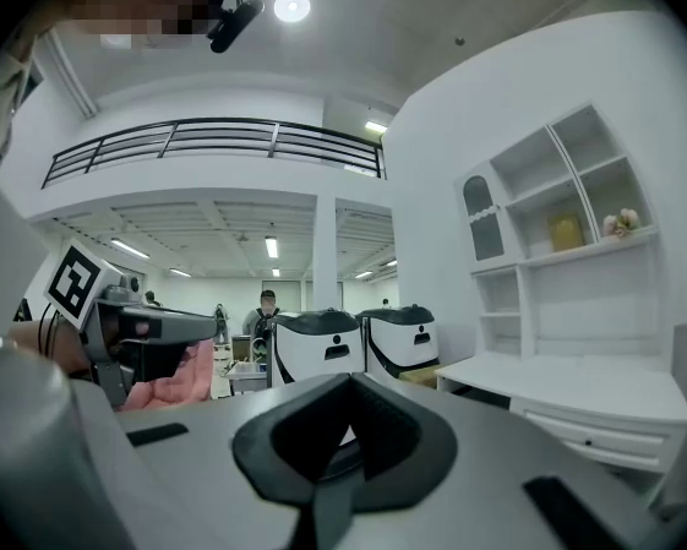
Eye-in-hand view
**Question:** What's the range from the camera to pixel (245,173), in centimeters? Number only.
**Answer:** 176.7

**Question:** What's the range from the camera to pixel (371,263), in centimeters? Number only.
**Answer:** 524.0

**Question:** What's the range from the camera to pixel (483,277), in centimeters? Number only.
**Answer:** 97.9

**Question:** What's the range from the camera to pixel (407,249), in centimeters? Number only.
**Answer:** 199.9

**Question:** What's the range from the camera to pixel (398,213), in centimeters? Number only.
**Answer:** 217.0

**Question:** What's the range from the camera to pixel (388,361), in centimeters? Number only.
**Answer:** 116.6

